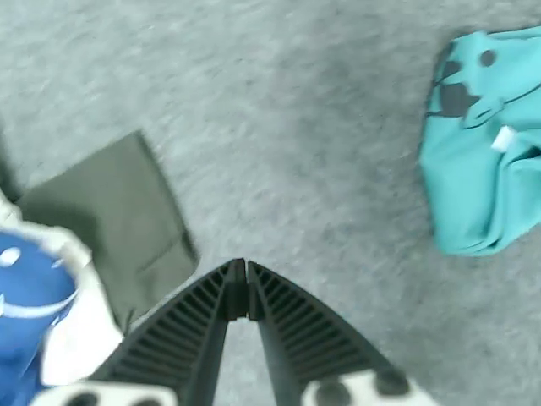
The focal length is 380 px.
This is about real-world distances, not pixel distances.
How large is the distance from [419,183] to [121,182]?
19.6 centimetres

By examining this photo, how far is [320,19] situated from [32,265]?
0.225 metres

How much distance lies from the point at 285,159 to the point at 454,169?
0.105m

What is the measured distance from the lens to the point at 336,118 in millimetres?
248

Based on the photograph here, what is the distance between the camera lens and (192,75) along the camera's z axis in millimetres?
248

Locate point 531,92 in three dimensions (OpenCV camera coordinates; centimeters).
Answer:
(16.2, -6.4, 23.1)

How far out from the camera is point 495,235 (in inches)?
9.32

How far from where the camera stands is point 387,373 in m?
0.078

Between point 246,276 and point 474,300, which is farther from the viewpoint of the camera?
point 474,300

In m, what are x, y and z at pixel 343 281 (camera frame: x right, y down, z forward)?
(0.056, 0.056, 0.263)

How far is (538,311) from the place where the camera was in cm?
26.5

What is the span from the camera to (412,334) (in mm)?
268

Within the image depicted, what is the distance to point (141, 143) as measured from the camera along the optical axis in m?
0.253

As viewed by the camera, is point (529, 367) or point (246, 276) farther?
point (529, 367)

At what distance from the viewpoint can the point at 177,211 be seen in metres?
0.257

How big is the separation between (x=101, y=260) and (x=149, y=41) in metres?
0.147

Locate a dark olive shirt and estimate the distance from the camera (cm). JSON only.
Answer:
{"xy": [111, 220], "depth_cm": 25.8}
